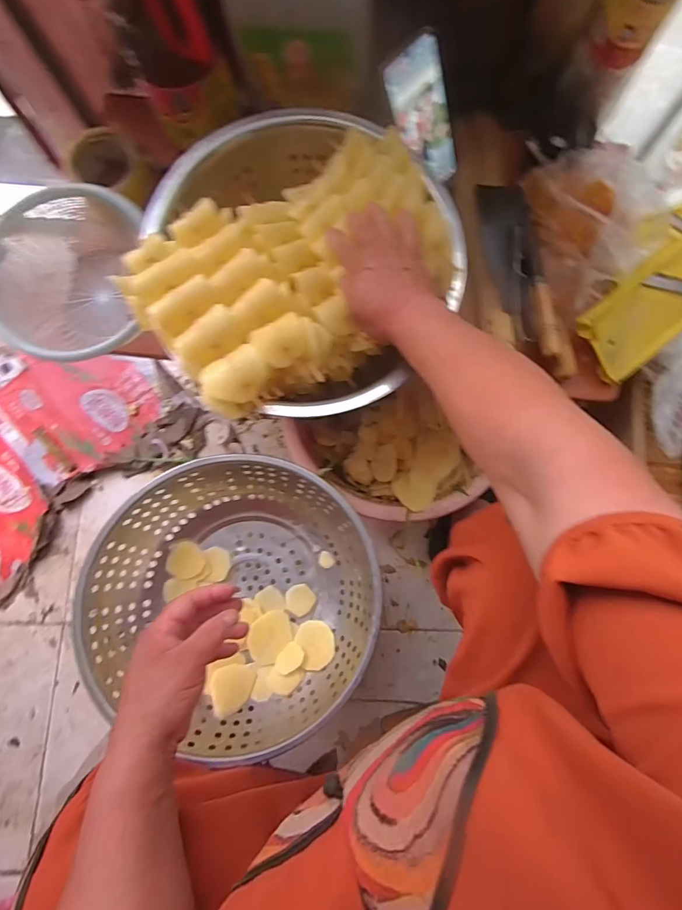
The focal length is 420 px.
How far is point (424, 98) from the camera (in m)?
0.502
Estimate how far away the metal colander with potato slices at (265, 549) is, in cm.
52.0
